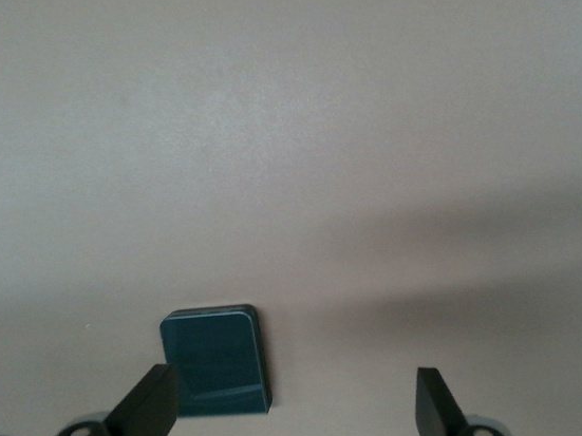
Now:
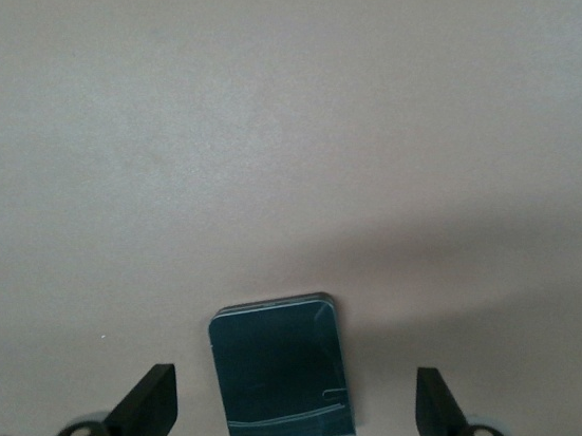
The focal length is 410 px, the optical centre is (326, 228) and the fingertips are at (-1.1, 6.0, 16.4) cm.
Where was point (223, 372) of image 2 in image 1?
[172, 360]
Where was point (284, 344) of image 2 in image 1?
[215, 343]
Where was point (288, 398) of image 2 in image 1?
[217, 382]
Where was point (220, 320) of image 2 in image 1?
[169, 321]
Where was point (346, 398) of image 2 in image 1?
[262, 385]
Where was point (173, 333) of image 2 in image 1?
[139, 327]
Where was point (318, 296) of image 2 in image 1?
[243, 307]
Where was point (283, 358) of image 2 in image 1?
[214, 353]
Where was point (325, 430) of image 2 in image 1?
[243, 406]
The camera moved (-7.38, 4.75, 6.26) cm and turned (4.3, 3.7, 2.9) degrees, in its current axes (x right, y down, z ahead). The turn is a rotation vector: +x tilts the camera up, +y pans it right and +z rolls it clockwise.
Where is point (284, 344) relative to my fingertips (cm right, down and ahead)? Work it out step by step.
Same point in image 1: (215, 343)
Lens distortion: small
Without the rotation = (215, 343) rotated by (-4.3, -3.7, -2.9) degrees = (190, 386)
Shift in x = 190 - 284 = -94 px
Pixels from centre = 190 - 326 = -136 px
Depth = (focal length * move right - pixels from centre * move ahead) / shift = (410 * (-7.38) - (-136) * 6.26) / (-94) = (-3025.8 - (-851.36)) / (-94) = -2174.44 / (-94) = 23.1 cm
Right of the camera = (x - centre x) * depth / focal length = (284 - 326) * 23.1 / 410 = -2.4 cm
Down from the camera = (y - centre y) * depth / focal length = (344 - 228) * 23.1 / 410 = 6.5 cm
Offset = (right, down, depth) - fingertips = (-2.4, 6.5, 23.1) - (-1.1, 6.0, 16.4) = (-1.3, 0.5, 6.7) cm
Between the fingers? no
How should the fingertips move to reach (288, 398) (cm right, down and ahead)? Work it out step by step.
Same point in image 1: (217, 382)
Lens distortion: small
Without the rotation = (217, 382) rotated by (-4.3, -3.7, -2.9) degrees = (193, 428)
Shift in x = 193 - 288 = -95 px
Pixels from centre = 193 - 326 = -133 px
Depth = (focal length * move right - pixels from centre * move ahead) / shift = (410 * (-7.38) - (-133) * 6.26) / (-95) = (-3025.8 - (-832.58)) / (-95) = -2193.22 / (-95) = 23.1 cm
Right of the camera = (x - centre x) * depth / focal length = (288 - 326) * 23.1 / 410 = -2.1 cm
Down from the camera = (y - centre y) * depth / focal length = (398 - 228) * 23.1 / 410 = 9.6 cm
Offset = (right, down, depth) - fingertips = (-2.1, 9.6, 23.1) - (-1.1, 6.0, 16.4) = (-1.0, 3.6, 6.7) cm
Between the fingers? no
